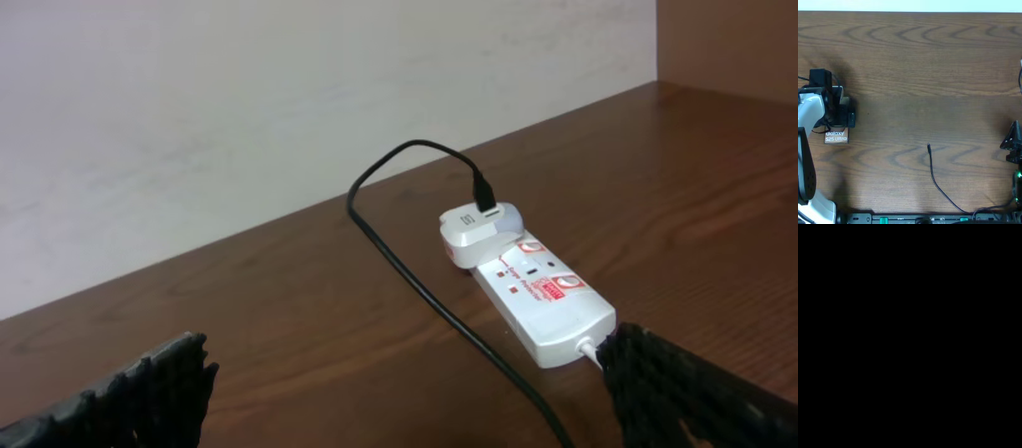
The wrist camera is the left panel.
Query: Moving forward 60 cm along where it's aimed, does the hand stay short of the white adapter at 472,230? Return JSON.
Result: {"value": false}
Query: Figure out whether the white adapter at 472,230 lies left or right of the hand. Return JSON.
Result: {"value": "right"}
